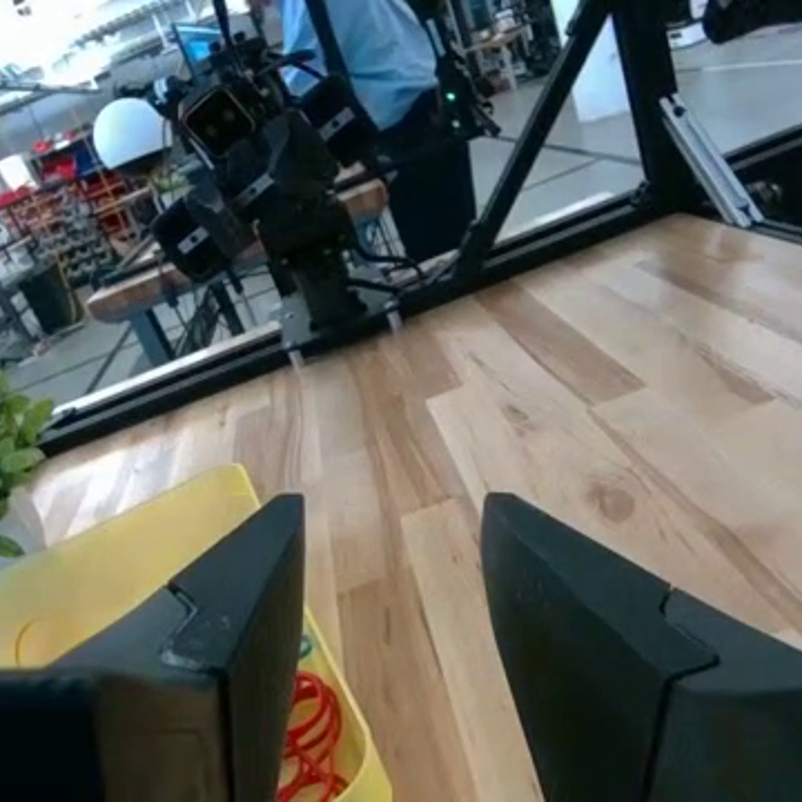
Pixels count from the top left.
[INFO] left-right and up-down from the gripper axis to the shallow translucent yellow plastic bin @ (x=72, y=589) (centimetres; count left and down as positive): [+16.9, +18.8]
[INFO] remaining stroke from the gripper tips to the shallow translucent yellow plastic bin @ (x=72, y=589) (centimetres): 26.2
